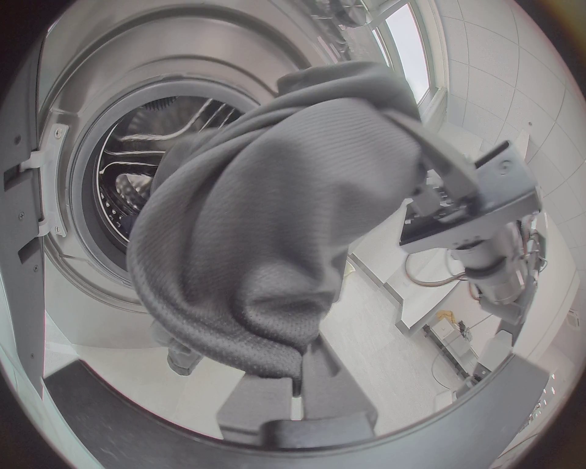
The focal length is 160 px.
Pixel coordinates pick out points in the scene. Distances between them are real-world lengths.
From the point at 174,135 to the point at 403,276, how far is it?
286.5 centimetres

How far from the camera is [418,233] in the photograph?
99 mm

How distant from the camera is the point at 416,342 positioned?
129.2 centimetres

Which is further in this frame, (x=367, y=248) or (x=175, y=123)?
(x=367, y=248)

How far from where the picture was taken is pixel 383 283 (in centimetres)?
210.7

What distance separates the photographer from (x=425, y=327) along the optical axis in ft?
5.424

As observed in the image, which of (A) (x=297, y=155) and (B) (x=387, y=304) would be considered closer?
(A) (x=297, y=155)

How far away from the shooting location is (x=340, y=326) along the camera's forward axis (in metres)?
0.913

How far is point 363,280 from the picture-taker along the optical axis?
6.470 ft

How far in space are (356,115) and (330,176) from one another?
0.105ft

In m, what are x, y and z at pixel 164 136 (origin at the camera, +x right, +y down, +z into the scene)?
(-0.309, -0.235, 0.275)

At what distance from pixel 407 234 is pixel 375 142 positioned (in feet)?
0.304

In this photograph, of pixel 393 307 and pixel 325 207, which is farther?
pixel 393 307

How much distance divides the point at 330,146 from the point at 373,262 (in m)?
2.547

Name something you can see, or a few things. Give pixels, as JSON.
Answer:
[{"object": "fabric", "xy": [262, 232]}]

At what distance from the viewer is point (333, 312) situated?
100.0 cm

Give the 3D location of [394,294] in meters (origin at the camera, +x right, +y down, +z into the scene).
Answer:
(1.623, 0.960, 2.164)

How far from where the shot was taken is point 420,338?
56.46 inches
